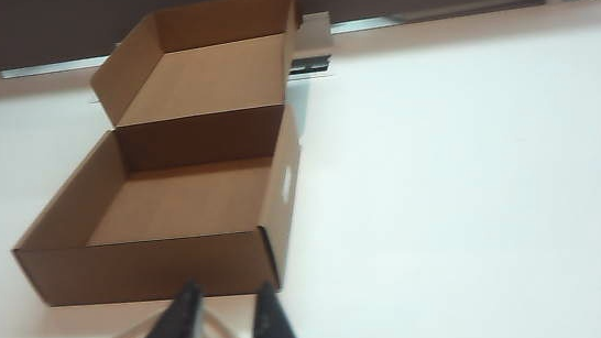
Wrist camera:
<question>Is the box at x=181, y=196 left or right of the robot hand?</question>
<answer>left</answer>
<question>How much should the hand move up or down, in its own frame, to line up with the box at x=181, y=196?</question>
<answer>down 26.5 centimetres</answer>
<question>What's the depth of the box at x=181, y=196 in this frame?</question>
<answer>51.2 centimetres</answer>
